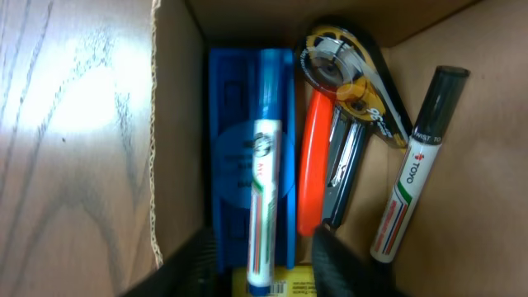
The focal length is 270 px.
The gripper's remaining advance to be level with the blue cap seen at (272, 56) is 82 mm.
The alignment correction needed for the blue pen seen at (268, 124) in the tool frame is 3 mm to the right and 22 mm up.
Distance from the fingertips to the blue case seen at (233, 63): 112 mm.
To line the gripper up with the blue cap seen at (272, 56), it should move 6 mm to the right and 56 mm up.
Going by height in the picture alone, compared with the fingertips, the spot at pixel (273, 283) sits lower.
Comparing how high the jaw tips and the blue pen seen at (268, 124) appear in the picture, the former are lower.
